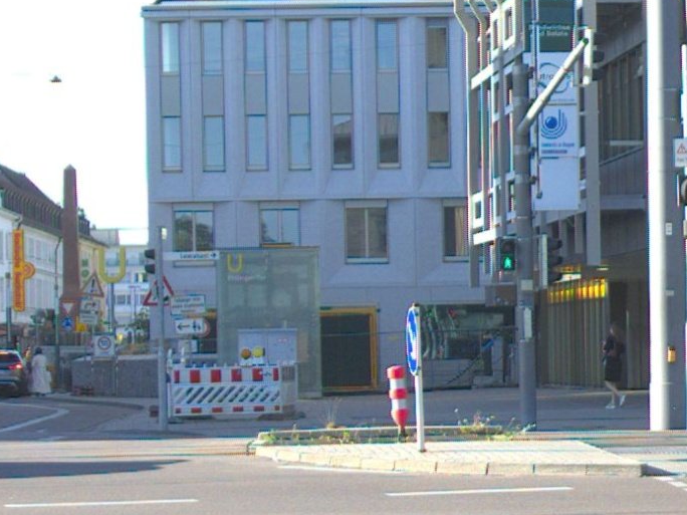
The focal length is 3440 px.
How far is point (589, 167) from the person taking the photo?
6680 centimetres

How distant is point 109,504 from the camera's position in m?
26.2

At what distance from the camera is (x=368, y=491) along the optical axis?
27.1 meters

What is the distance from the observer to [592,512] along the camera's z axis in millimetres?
24760

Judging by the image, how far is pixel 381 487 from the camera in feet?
91.2
